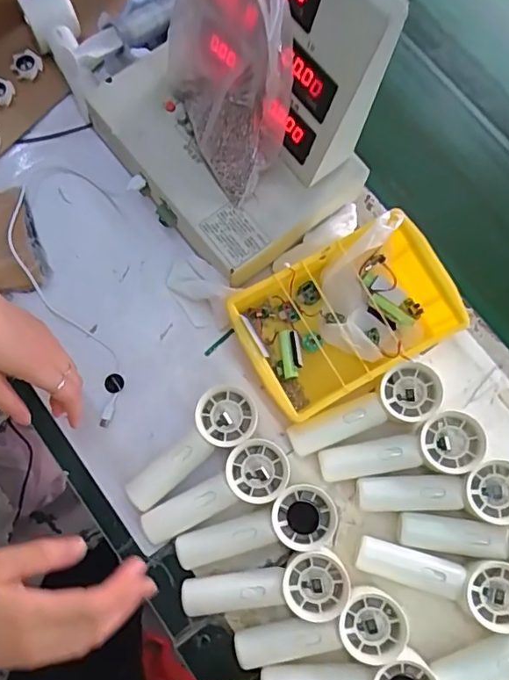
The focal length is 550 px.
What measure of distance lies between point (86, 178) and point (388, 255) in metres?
0.338

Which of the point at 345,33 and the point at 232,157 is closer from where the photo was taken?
the point at 345,33

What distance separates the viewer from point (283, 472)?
0.507 metres

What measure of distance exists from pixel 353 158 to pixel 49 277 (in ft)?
1.101

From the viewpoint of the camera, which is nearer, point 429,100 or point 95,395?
point 95,395

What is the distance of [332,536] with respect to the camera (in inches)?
19.96

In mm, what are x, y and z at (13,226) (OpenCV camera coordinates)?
(-257, -120, 579)

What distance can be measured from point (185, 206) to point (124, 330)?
14.2 centimetres

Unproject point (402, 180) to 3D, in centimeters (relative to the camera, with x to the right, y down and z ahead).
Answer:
(16.4, -17.8, 64.8)

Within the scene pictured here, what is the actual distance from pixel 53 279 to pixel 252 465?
0.289 meters

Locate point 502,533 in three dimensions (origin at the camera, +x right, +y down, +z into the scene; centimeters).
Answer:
(22.3, 17.7, 51.0)

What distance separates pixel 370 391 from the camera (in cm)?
56.5

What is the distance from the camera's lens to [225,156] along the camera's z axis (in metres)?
0.545

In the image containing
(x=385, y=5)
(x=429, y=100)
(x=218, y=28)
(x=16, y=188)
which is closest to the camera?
(x=385, y=5)

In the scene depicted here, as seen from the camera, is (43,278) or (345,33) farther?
(43,278)

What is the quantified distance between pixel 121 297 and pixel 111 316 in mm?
25

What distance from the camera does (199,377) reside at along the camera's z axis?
572mm

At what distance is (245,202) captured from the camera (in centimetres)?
54.8

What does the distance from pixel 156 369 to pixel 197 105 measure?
0.262 meters

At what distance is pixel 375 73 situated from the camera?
1.471 feet

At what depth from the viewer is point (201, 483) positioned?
0.516m

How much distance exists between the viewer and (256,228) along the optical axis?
1.781ft

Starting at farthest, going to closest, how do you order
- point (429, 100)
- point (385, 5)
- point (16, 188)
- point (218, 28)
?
point (429, 100)
point (16, 188)
point (218, 28)
point (385, 5)
